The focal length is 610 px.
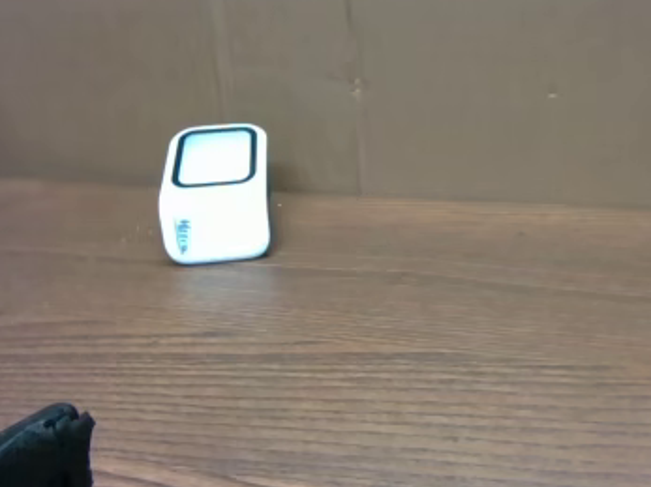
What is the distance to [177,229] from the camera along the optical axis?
53.5 centimetres

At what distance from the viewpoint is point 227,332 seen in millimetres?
455

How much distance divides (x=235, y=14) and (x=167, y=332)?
33.2cm

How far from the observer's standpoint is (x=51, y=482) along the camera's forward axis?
0.305 feet

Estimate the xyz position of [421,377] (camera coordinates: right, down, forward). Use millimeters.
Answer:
(62, 85, 387)

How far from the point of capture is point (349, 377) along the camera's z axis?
1.296 feet

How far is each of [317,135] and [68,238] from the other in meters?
0.261

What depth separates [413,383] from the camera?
1.260 ft

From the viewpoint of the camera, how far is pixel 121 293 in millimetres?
519

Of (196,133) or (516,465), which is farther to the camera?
(196,133)

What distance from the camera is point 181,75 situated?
667 millimetres

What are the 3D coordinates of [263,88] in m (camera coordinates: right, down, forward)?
(-0.062, -0.162, 0.643)

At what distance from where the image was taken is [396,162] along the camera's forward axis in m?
0.632

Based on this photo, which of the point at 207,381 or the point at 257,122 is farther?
the point at 257,122

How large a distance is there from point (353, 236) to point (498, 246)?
0.439ft

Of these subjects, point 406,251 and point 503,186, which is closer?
point 406,251

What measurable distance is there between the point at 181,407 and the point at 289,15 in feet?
1.274

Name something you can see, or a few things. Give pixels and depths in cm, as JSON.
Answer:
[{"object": "scanner", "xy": [216, 191], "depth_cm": 53.4}, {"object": "brown wall", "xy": [567, 32], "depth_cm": 52.0}]
